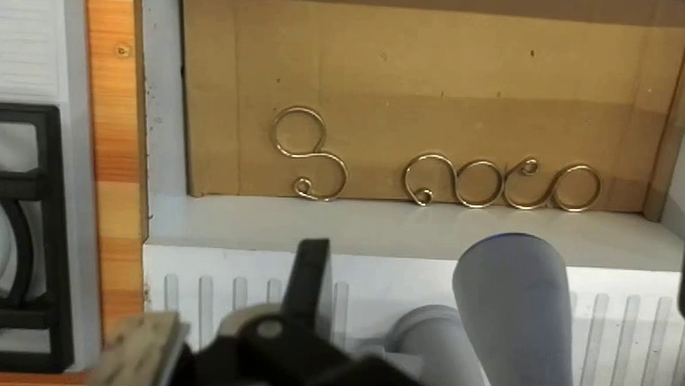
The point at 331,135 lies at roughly 17.3 inches from the camera.
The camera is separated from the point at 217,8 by 16.3 inches.
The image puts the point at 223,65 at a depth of 16.8 inches.
